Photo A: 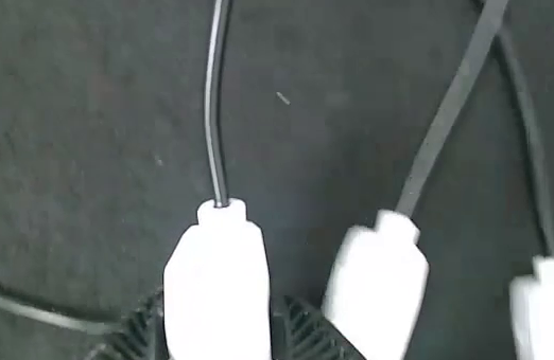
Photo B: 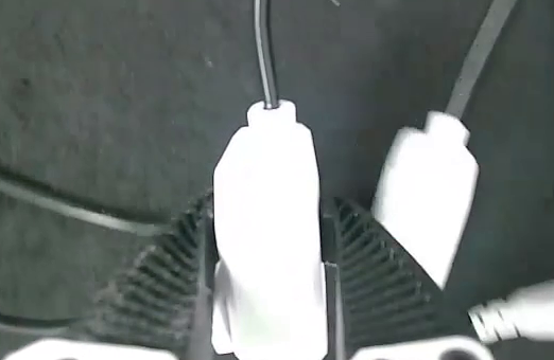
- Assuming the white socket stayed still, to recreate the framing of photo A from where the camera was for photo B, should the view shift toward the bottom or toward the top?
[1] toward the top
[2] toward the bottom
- [1] toward the top
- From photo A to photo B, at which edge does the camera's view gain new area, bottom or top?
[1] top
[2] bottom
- [2] bottom
